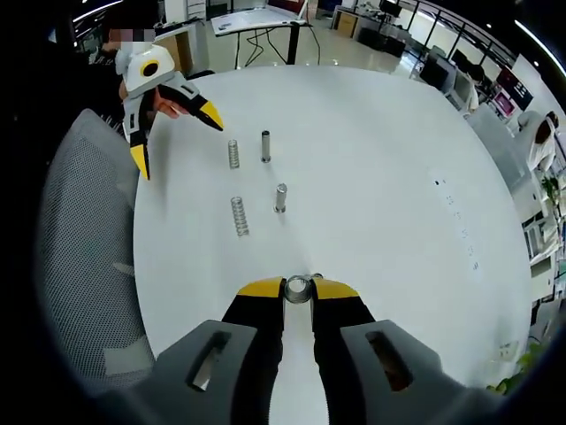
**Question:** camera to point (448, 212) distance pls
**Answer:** The depth is 31.6 cm.

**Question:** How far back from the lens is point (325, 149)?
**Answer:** Its depth is about 34.6 cm.

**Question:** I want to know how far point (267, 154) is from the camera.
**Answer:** Depth: 29.3 cm.

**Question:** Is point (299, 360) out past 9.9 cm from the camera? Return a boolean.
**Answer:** True

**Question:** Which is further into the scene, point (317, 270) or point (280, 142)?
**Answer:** My answer is point (280, 142).

